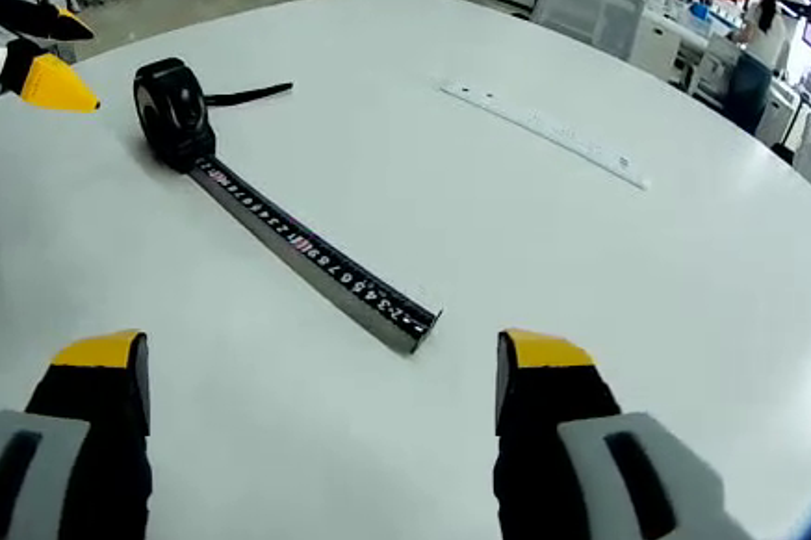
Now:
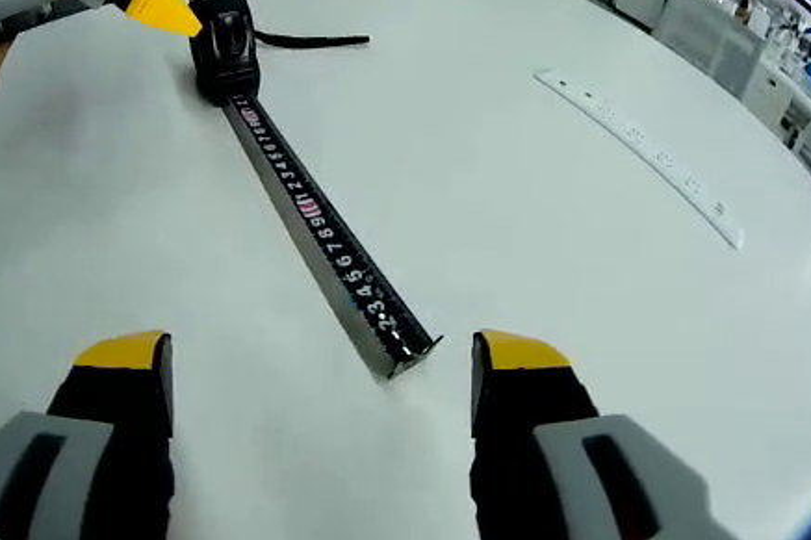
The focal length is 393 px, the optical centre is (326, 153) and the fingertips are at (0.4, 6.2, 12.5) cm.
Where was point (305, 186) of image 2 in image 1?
[290, 227]
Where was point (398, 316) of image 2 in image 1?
[402, 306]
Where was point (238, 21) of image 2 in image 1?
[192, 93]
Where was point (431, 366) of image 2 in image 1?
[437, 336]
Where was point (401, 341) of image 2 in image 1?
[413, 323]
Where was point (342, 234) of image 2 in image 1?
[336, 258]
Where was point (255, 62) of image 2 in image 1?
[208, 127]
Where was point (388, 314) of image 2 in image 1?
[395, 307]
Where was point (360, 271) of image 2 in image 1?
[362, 282]
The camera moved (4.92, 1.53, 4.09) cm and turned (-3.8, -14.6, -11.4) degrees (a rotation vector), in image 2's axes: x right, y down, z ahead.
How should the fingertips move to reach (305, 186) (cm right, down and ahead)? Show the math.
Match in image 1: (290, 227)
Lens distortion: small
With the camera's turn undone = (290, 227) rotated by (3.8, 14.6, 11.4) degrees = (379, 202)
Parallax in x = 379 - 305 = 74 px
Pixels from centre = 379 - 326 = 53 px
Depth = (focal length * move right - pixels from centre * move ahead) / parallax = (393 * 4.92 - 53 * 4.09) / 74 = (1933.56 - 216.77) / 74 = 1716.79 / 74 = 23.2 cm
Right of the camera = (x - centre x) * depth / focal length = (305 - 326) * 23.2 / 393 = -1.2 cm
Down from the camera = (y - centre y) * depth / focal length = (186 - 153) * 23.2 / 393 = 1.9 cm
From the fingertips = (right, down, depth) - fingertips = (-1.2, 1.9, 23.2) - (0.4, 6.2, 12.5) = (-1.6, -4.3, 10.7) cm
Between the fingers? no
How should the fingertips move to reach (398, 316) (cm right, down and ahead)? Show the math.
Match in image 1: (402, 306)
Lens distortion: small
With the camera's turn undone = (402, 306) rotated by (3.8, 14.6, 11.4) degrees = (477, 310)
Parallax in x = 477 - 398 = 79 px
Pixels from centre = 477 - 326 = 151 px
Depth = (focal length * move right - pixels from centre * move ahead) / parallax = (393 * 4.92 - 151 * 4.09) / 79 = (1933.56 - 617.59) / 79 = 1315.97 / 79 = 16.7 cm
Right of the camera: about 3.3 cm
Down from the camera: about 7.4 cm
From the fingertips = (right, down, depth) - fingertips = (3.3, 7.4, 16.7) - (0.4, 6.2, 12.5) = (2.9, 1.2, 4.2) cm
Between the fingers? no
